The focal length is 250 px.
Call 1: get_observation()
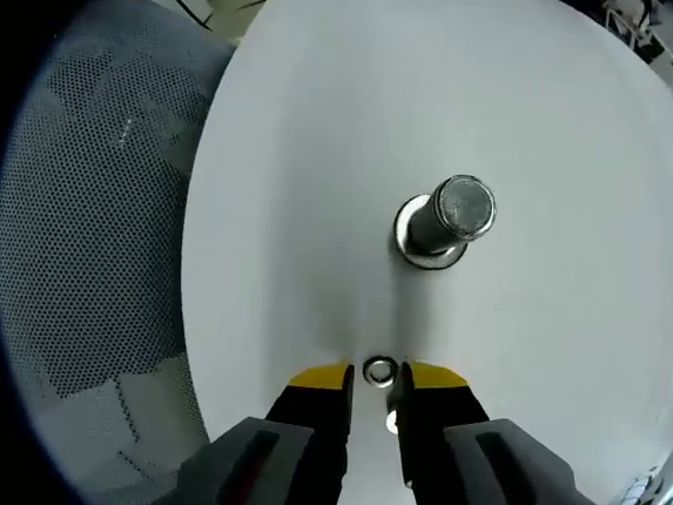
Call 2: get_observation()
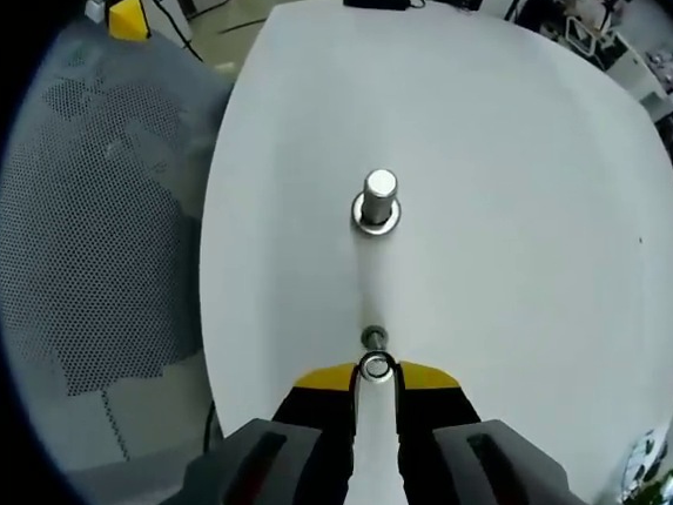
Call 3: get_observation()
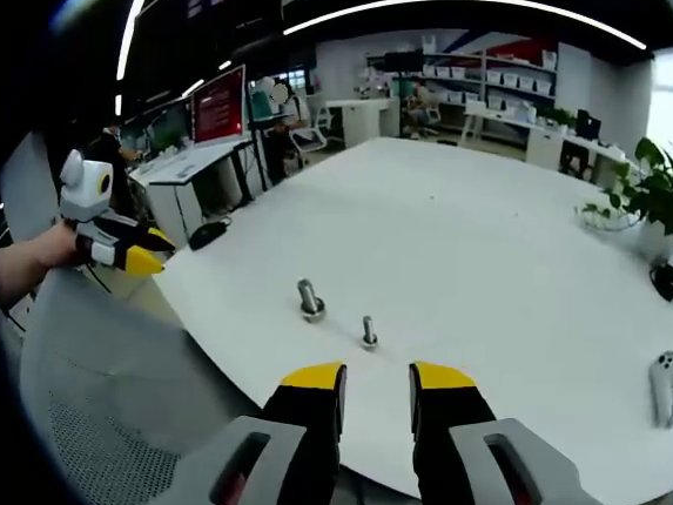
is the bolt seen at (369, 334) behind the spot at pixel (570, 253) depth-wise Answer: No
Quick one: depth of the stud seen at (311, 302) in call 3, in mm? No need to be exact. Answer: 333mm
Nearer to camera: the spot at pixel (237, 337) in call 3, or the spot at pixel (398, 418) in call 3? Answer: The spot at pixel (398, 418) in call 3
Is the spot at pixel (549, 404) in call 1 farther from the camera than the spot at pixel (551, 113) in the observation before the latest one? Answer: No
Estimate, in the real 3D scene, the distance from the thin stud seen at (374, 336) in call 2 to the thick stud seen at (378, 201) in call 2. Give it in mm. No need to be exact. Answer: 99mm
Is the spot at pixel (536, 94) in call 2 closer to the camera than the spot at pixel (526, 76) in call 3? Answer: Yes
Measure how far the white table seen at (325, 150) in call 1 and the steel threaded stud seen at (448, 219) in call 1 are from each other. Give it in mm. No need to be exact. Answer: 98mm
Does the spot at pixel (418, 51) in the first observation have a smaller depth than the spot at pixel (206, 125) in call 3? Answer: Yes
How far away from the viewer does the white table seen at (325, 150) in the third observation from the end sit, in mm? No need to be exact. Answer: 136mm
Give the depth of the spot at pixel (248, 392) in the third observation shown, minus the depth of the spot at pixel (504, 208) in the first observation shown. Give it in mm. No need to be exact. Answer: 152mm
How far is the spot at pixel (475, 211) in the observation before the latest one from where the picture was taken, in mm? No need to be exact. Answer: 188mm
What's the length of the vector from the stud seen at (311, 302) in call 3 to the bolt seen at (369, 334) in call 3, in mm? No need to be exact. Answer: 92mm
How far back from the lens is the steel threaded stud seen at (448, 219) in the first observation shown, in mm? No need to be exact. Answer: 59mm
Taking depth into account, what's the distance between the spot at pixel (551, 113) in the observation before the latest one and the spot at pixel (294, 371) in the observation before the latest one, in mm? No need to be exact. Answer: 429mm
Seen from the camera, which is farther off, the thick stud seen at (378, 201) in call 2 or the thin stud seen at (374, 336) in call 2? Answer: The thin stud
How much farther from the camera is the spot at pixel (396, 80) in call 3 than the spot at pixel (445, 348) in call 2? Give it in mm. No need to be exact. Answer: 3343mm
